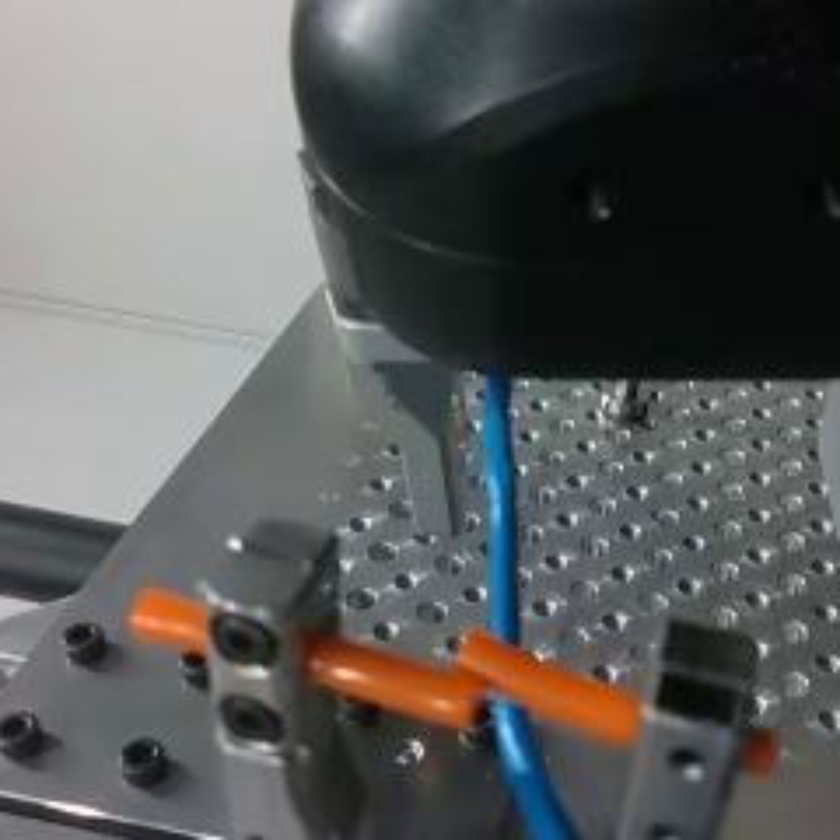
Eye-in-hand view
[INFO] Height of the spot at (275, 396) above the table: 0.0cm
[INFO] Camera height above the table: 21.6cm
